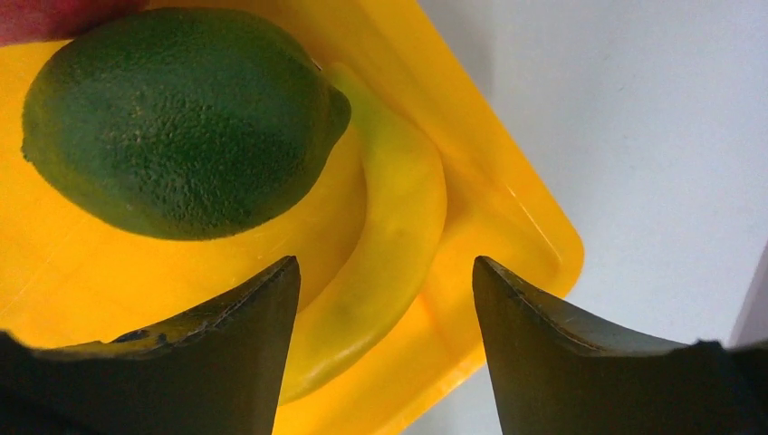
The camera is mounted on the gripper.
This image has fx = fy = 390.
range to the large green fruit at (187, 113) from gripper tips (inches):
3.3
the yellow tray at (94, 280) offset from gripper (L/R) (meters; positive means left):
0.122
